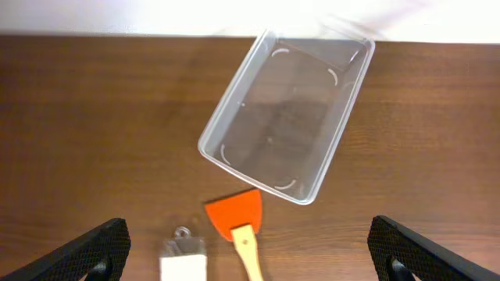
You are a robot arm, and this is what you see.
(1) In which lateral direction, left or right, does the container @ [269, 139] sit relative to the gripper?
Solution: right
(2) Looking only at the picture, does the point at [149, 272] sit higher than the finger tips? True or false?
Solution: False.
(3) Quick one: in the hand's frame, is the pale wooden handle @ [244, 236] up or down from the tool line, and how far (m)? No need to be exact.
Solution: down by 0.25
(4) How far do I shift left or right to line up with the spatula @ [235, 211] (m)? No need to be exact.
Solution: left by 0.03
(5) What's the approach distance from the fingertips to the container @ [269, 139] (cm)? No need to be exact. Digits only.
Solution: 36
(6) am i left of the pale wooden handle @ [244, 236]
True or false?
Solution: False.
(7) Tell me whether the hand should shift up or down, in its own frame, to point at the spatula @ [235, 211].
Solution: down
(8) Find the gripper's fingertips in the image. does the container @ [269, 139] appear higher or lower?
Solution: Higher.
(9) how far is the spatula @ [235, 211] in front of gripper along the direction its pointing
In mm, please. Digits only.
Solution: 269
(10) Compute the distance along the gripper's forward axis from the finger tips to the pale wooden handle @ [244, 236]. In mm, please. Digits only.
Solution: 234
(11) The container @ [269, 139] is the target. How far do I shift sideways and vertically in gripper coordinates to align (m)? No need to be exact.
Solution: right by 0.04, down by 0.14
